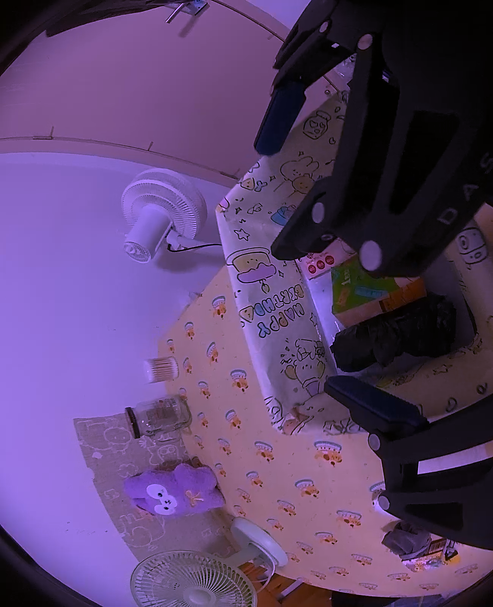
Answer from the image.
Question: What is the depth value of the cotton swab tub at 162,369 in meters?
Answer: 0.476

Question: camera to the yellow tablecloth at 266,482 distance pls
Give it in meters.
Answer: 0.297

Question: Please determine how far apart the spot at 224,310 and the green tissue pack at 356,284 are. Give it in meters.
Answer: 0.235

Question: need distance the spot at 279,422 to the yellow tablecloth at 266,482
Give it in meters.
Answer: 0.260

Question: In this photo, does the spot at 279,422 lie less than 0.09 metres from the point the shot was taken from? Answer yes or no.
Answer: no

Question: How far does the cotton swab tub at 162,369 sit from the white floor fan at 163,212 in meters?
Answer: 0.440

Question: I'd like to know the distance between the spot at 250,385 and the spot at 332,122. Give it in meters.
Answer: 0.319

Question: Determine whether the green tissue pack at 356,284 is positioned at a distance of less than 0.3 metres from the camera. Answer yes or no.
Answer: yes

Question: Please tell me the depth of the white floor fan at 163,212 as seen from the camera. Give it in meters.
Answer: 0.605

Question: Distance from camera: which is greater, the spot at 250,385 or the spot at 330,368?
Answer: spot at 250,385

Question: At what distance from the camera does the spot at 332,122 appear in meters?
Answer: 0.127

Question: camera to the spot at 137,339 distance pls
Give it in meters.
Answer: 0.585

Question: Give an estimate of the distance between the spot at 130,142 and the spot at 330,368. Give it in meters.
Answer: 1.153

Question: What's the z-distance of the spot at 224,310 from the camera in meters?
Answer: 0.358

